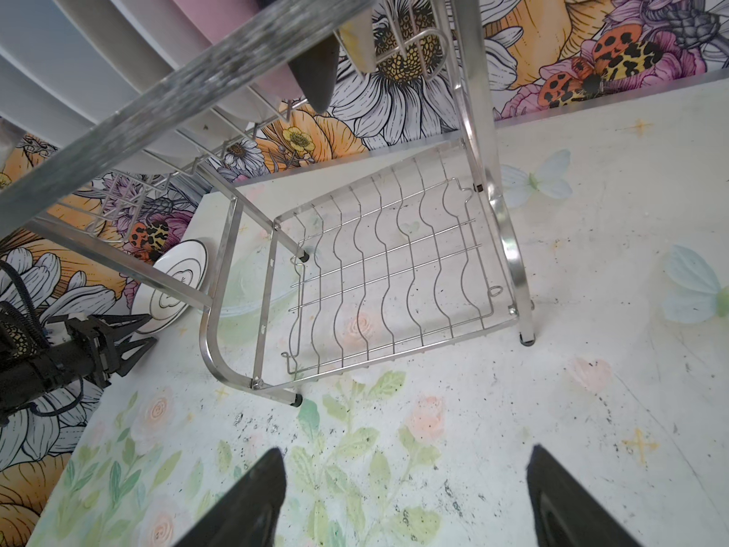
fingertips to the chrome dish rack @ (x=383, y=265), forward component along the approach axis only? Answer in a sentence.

The forward offset of the chrome dish rack @ (x=383, y=265) from the gripper's fingertips along the gripper's pointing direction is 35.5 cm.

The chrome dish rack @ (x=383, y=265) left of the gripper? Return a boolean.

true

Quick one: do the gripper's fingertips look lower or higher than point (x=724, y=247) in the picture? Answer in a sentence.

The gripper's fingertips are lower in the picture.

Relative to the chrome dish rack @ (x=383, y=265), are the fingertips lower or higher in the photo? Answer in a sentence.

The fingertips are lower in the photo.

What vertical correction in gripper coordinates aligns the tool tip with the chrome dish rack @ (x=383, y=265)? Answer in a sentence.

The gripper's vertical error to the chrome dish rack @ (x=383, y=265), expressed in its own frame, is 8.9 cm down.

